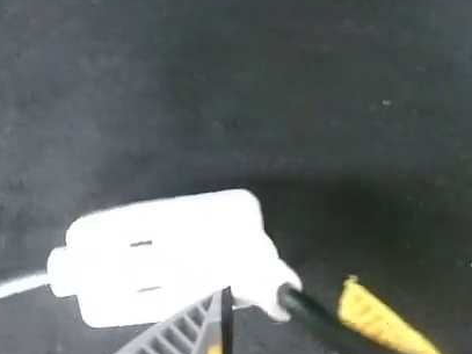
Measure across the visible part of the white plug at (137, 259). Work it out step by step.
Actual size ~ 6.0 cm
Edges: (47, 263), (277, 254)
Apparent size = sqrt((277 - 47)**2 + (263 - 254)**2) = 230 px
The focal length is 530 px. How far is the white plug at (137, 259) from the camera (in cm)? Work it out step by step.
Distance = focal length * actual size / apparent size = 530 * 6.0 / 230 = 13.8 cm
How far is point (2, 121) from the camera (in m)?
0.157
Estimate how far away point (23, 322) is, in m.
0.169
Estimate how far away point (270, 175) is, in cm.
15.3
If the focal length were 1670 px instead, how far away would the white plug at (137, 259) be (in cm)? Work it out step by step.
Distance = focal length * actual size / apparent size = 1670 * 6.0 / 230 = 43.6 cm
